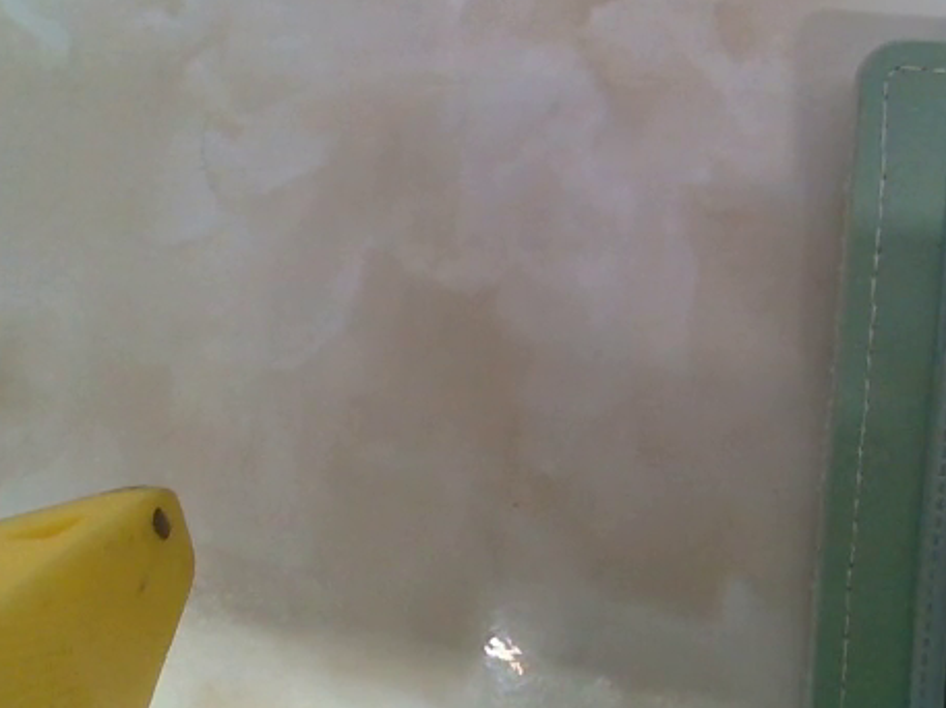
[INFO] the card holder @ [909, 398] depth (from camera): 10 cm
[INFO] in-plane offset from the gripper's centerline to the card holder @ [909, 398]: 4 cm to the right, 1 cm up
